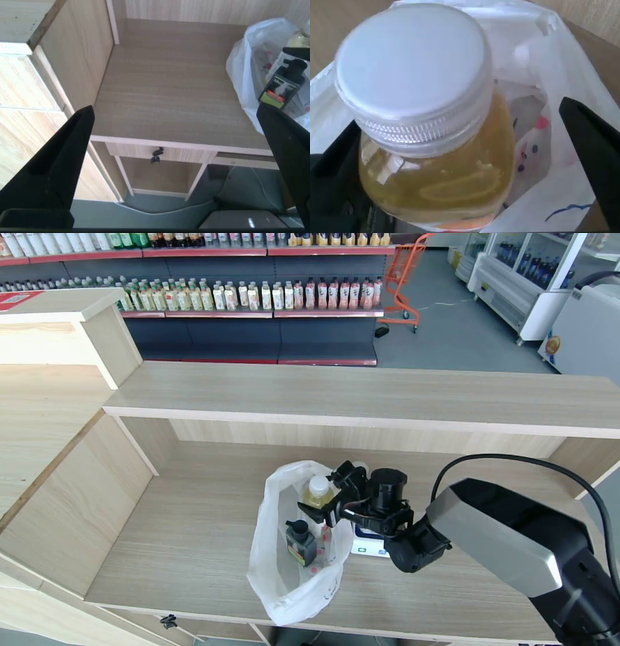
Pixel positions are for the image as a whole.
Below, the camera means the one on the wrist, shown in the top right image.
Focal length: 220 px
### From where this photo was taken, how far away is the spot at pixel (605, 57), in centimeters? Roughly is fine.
~27 centimeters

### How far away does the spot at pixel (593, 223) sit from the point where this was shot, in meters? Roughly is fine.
~0.19 meters

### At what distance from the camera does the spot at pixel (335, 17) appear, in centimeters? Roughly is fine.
~36 centimeters

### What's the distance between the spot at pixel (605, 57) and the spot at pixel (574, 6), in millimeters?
~71 millimeters

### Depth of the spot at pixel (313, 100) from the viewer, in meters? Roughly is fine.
~0.17 meters

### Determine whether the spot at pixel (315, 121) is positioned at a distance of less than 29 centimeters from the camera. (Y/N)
Y

